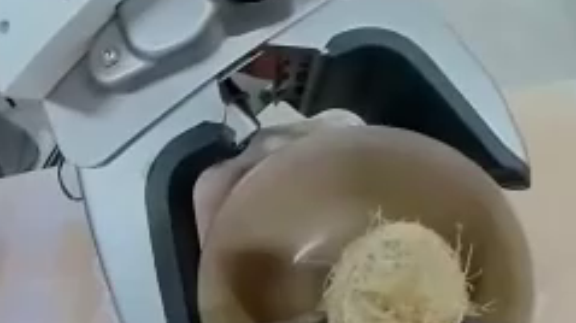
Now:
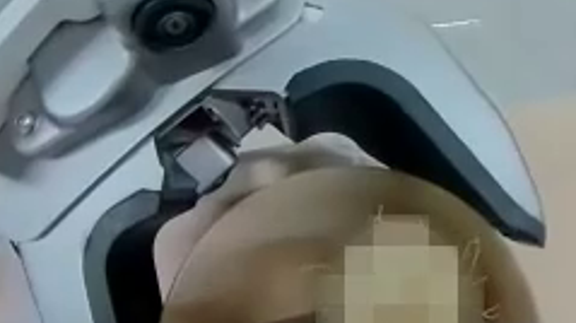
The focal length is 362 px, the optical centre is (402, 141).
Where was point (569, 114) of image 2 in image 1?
[540, 99]
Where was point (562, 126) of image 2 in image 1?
[534, 108]
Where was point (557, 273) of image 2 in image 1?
[536, 226]
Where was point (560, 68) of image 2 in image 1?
[527, 79]
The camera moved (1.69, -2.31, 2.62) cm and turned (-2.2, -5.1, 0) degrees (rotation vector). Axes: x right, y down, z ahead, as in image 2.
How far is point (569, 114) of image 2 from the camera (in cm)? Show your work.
Same point in image 1: (540, 99)
Lens distortion: too large to triangulate
Depth: about 21.9 cm
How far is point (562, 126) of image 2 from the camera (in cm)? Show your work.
Same point in image 1: (534, 108)
Lens distortion: too large to triangulate
Depth: about 21.3 cm
